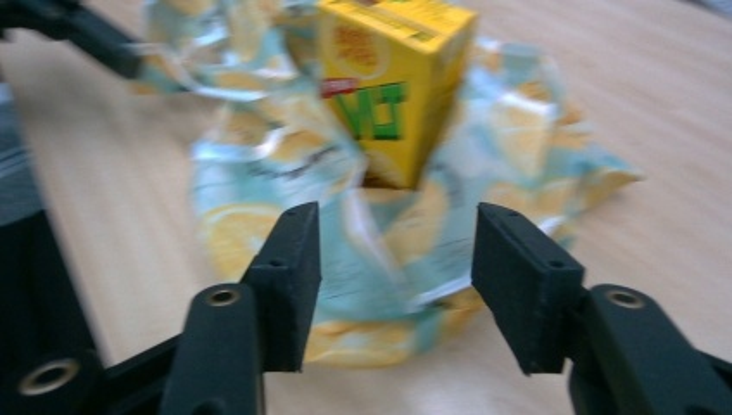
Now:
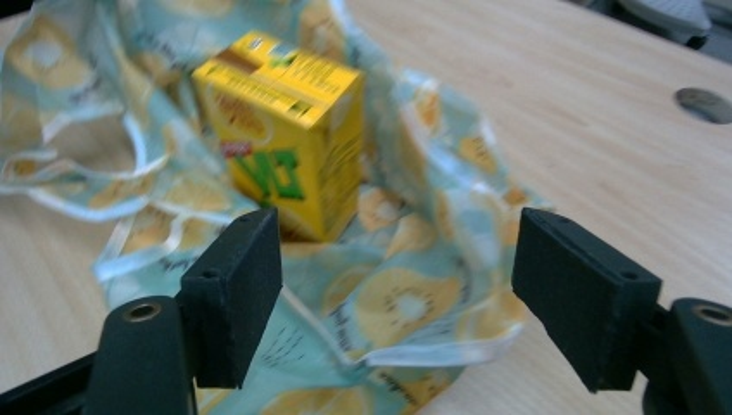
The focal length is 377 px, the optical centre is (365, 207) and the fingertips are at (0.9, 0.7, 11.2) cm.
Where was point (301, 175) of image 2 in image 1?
[404, 112]
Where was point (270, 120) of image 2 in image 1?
[387, 49]
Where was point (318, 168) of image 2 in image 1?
[423, 104]
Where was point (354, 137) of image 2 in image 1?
[452, 84]
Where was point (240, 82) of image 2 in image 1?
[362, 13]
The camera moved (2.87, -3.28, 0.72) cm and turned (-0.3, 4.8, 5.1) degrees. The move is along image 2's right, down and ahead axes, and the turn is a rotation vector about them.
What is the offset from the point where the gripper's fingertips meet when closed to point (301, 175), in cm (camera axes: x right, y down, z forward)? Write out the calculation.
Same point in image 1: (404, 112)
Lens distortion: small
Without the rotation = (404, 112) rotated by (0.3, -4.8, -5.1) degrees = (364, 109)
Shift in y = 109 - 175 = -66 px
Pixels from centre = 109 - 207 = -98 px
Depth = (focal length × move down - pixels from centre × move ahead) / shift = (377 × (-3.28) - (-98) × 0.72) / (-66) = (-1236.56 - (-70.56)) / (-66) = -1166 / (-66) = 17.7 cm
Right of the camera = (x - centre x) × depth / focal length = (301 - 365) × 17.7 / 377 = -3.0 cm
Down from the camera = (y - centre y) × depth / focal length = (175 - 207) × 17.7 / 377 = -1.5 cm
Offset = (right, down, depth) - fingertips = (-3.0, -1.5, 17.7) - (0.9, 0.7, 11.2) = (-3.9, -2.2, 6.5) cm
Between the fingers? no
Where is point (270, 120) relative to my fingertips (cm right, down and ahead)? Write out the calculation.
Same point in image 1: (387, 49)
Lens distortion: small
Without the rotation = (387, 49) rotated by (0.3, -4.8, -5.1) degrees = (341, 47)
Shift in y = 47 - 120 = -73 px
Pixels from centre = 47 - 207 = -160 px
Depth = (focal length × move down - pixels from centre × move ahead) / shift = (377 × (-3.28) - (-160) × 0.72) / (-73) = (-1236.56 - (-115.2)) / (-73) = -1121.36 / (-73) = 15.4 cm
Right of the camera = (x - centre x) × depth / focal length = (270 - 365) × 15.4 / 377 = -3.9 cm
Down from the camera = (y - centre y) × depth / focal length = (120 - 207) × 15.4 / 377 = -3.6 cm
Offset = (right, down, depth) - fingertips = (-3.9, -3.6, 15.4) - (0.9, 0.7, 11.2) = (-4.8, -4.3, 4.2) cm
Between the fingers? no
